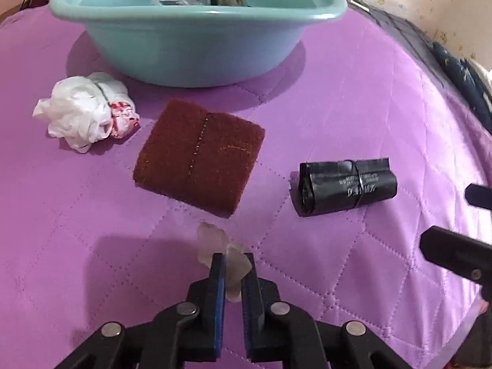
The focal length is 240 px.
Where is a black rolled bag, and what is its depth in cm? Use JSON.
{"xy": [348, 186], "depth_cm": 14.6}
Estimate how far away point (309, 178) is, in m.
0.15
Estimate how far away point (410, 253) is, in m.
0.16
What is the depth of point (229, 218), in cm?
15.4
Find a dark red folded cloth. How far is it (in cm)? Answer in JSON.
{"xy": [196, 157], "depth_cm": 14.3}
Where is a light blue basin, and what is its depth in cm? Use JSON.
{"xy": [195, 44], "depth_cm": 12.7}
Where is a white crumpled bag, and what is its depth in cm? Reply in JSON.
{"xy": [86, 114], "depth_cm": 12.8}
